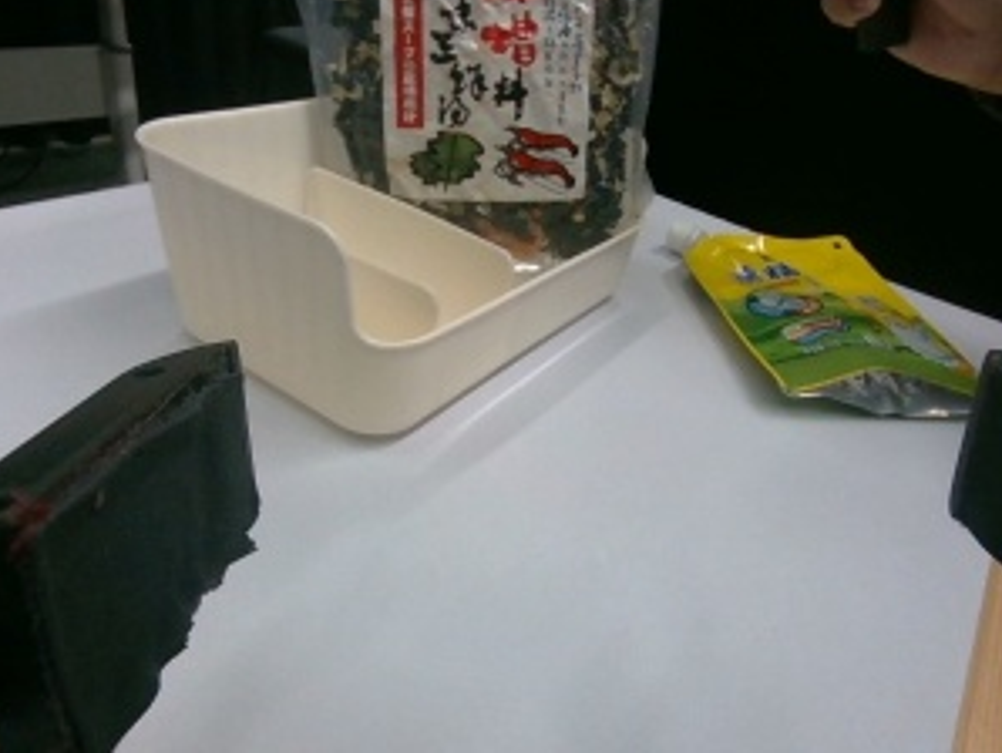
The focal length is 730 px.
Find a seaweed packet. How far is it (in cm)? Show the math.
Location: (482, 42)
Endpoints: (327, 109), (643, 109)
Size in pixels = 643 − 327 = 316 px
Real size ≈ 15.5 cm
Depth = focal length × real size ÷ size in pixels = 730 × 15.5 ÷ 316 = 35.8 cm
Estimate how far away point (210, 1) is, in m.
1.758
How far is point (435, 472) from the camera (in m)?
0.282
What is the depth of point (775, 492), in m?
0.306
